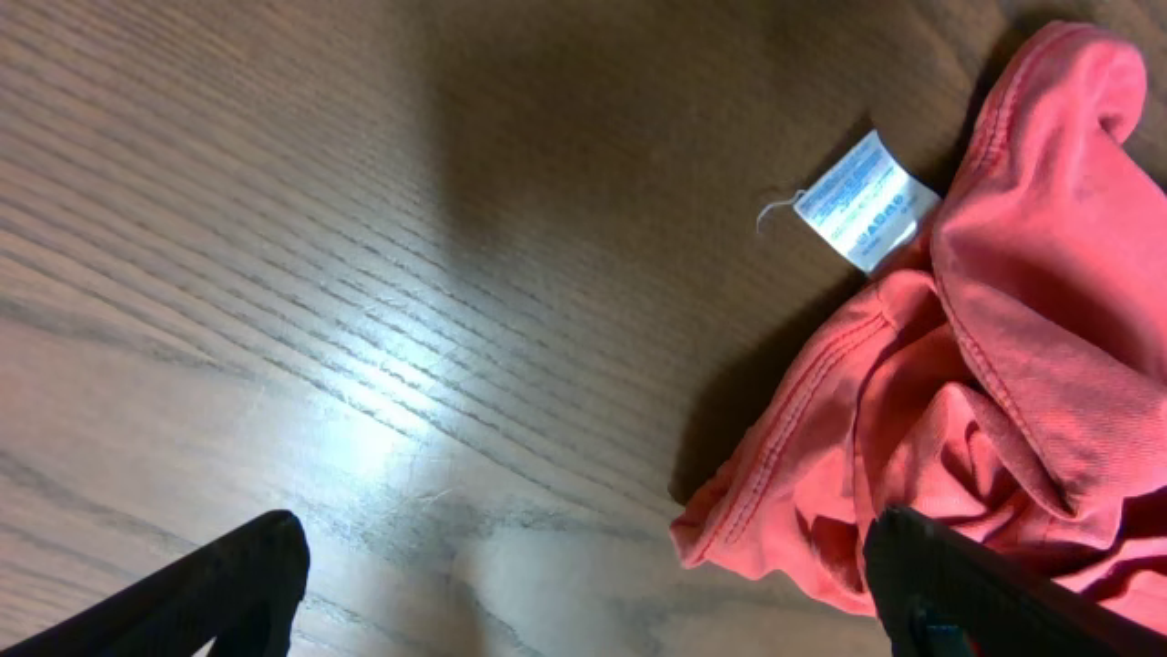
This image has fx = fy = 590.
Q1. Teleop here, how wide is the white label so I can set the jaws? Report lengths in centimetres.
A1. 3.2

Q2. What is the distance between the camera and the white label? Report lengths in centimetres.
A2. 18.9

